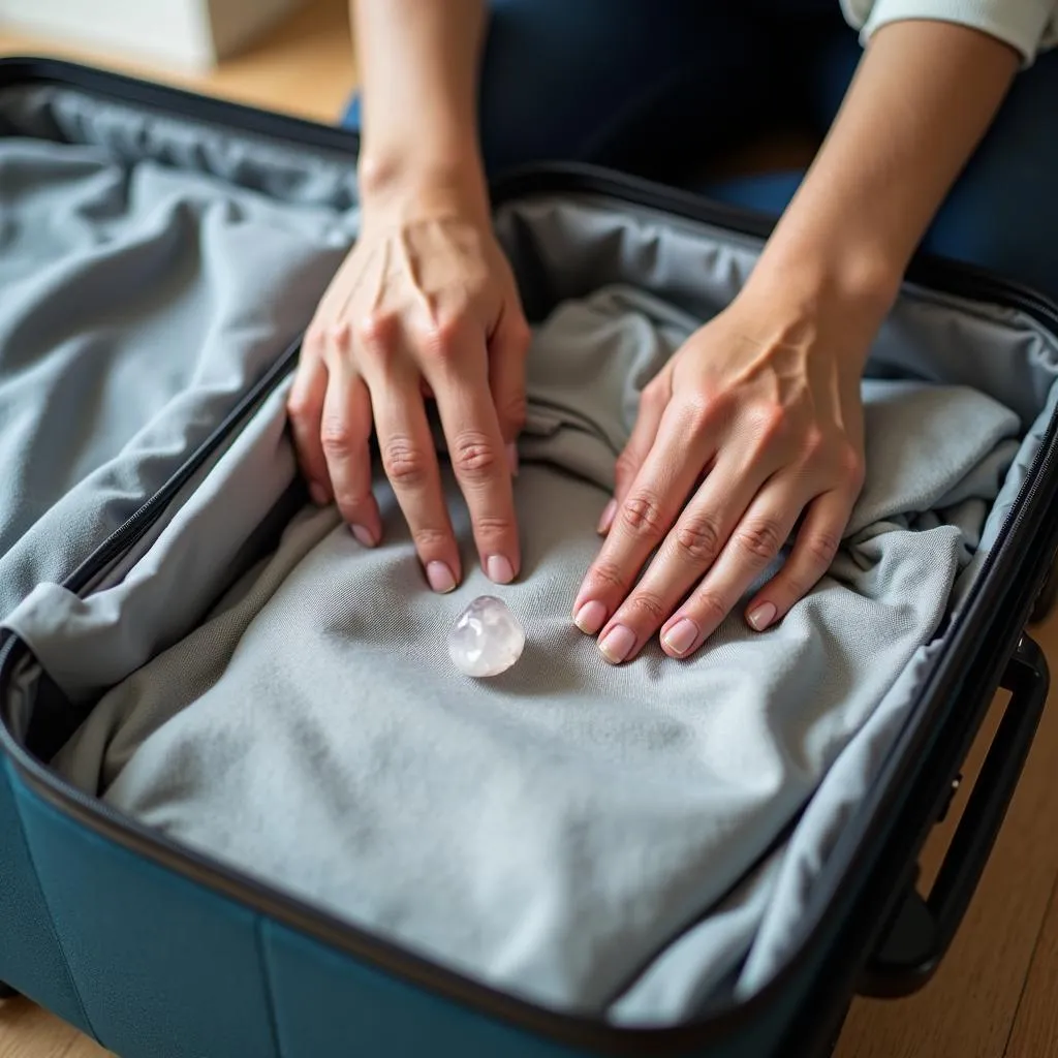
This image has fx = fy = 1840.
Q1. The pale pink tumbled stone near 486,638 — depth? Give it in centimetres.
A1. 76.7 centimetres

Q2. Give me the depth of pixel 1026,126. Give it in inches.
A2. 37.1 inches

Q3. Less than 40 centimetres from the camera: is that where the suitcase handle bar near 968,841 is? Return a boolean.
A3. false

